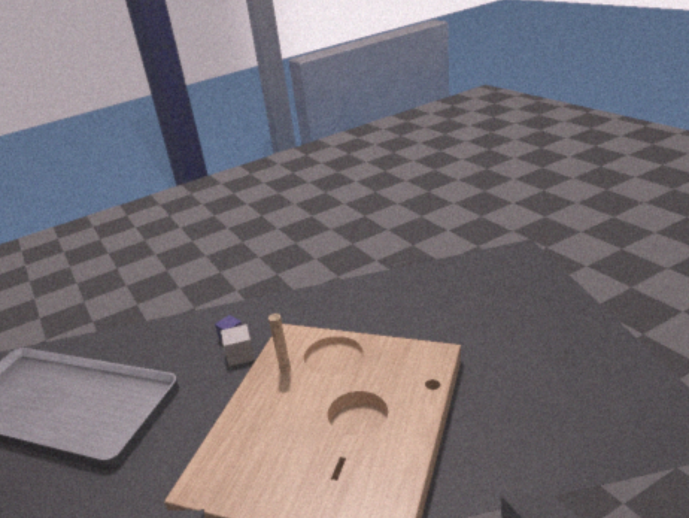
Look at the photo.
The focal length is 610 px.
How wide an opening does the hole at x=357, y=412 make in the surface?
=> 0.04m
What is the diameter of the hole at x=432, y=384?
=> 0.01m
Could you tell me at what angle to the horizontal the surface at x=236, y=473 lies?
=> 0 degrees
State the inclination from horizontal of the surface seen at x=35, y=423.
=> 0 degrees
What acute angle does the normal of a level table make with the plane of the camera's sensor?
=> 30 degrees
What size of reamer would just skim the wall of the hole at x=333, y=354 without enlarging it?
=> 0.05m
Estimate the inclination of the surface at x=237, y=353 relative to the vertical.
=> 0 degrees
